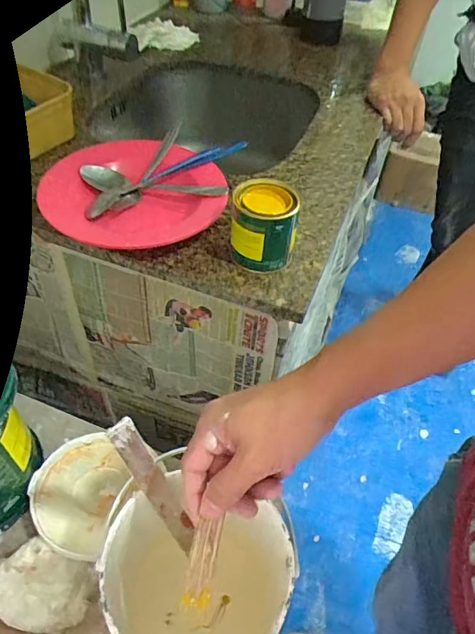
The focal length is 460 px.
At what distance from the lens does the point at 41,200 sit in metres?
0.529

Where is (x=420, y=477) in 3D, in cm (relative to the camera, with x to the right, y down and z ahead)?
(54.0, 47.4, 136.6)

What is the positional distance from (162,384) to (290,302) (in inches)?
13.00

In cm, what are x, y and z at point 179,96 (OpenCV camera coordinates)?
(-11.6, -44.3, 92.8)

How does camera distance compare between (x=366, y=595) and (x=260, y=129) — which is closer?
(x=260, y=129)

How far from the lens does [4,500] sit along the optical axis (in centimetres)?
58.6

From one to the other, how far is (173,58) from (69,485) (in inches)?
33.76

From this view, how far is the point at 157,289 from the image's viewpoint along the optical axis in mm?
582

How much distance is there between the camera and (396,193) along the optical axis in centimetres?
232.1

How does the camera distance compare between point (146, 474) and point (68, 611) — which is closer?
point (146, 474)

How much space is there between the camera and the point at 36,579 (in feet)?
1.868

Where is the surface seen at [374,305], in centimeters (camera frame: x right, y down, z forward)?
(52.4, -4.5, 176.3)

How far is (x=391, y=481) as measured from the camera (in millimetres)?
1347

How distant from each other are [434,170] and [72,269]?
6.781 ft

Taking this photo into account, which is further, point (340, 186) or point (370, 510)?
point (370, 510)

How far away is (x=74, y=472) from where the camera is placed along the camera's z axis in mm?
645

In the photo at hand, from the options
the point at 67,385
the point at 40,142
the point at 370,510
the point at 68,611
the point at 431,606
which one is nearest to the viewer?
the point at 431,606

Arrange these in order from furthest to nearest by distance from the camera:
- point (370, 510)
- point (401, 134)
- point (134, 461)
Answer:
1. point (370, 510)
2. point (401, 134)
3. point (134, 461)

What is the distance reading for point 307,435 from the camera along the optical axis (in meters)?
0.342

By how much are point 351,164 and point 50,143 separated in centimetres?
44.2

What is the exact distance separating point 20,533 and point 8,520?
2.4 cm

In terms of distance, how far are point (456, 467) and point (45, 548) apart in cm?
49.4

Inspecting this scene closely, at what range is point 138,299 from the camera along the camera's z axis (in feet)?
2.002
